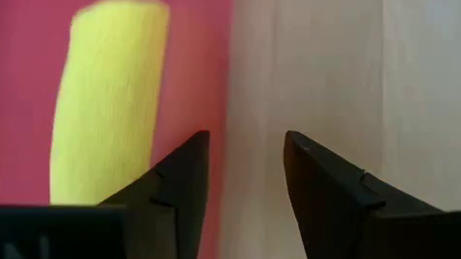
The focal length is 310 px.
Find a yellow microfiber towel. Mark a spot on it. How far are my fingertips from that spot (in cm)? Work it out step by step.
Where the fingertips would meet: pixel (249, 147), depth ≈ 11.0 cm
Yellow microfiber towel: pixel (109, 88), depth ≈ 11.9 cm
Ahead = object depth − fingertip depth = 11.9 − 11.0 = 0.9 cm
Right of the fingertips ≈ -5.3 cm
Down from the fingertips ≈ -2.1 cm
Total distance = √(ahead² + right² + down²) = √(0.9² + (-5.3)² + (-2.1)²) = 5.8 cm
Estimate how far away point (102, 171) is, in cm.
11.5
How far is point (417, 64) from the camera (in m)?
0.13
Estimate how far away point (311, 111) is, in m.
0.14
